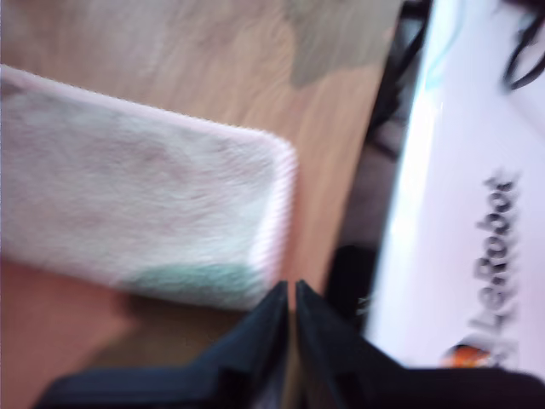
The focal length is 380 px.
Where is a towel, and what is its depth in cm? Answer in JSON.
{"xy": [129, 196], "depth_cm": 26.6}
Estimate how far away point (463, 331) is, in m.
0.234
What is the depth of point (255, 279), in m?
0.245
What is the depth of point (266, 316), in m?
0.103
